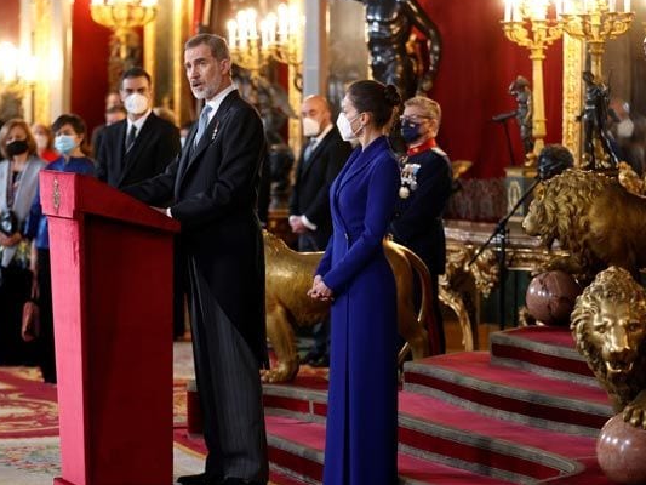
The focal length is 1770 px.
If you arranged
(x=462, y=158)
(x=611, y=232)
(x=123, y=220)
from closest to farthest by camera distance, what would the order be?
(x=123, y=220) < (x=611, y=232) < (x=462, y=158)

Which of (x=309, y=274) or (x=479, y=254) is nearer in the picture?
(x=309, y=274)

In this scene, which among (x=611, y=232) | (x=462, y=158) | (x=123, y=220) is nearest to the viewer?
(x=123, y=220)

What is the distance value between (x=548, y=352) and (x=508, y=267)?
127 inches

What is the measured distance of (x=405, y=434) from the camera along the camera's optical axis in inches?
269

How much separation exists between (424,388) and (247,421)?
1.27m

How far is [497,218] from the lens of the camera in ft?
38.0

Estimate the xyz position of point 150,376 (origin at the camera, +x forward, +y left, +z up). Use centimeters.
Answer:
(617, 60, -47)

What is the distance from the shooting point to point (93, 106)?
17625 mm

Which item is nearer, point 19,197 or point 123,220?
point 123,220

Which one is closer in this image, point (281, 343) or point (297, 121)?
point (281, 343)

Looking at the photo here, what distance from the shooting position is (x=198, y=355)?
6.42 metres

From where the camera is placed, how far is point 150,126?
29.0 ft

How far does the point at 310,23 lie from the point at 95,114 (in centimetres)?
494

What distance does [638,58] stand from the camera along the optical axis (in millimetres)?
10252

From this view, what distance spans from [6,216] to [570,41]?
12.0ft

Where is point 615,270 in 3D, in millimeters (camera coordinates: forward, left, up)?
(5480, -903, -88)

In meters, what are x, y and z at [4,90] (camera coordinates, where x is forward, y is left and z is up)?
(18.58, 3.36, 1.60)

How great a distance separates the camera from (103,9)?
1612 cm

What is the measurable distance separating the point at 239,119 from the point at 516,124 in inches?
236

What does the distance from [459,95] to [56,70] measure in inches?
241

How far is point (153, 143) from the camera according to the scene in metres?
8.82

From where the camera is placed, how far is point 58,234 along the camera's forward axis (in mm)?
6173
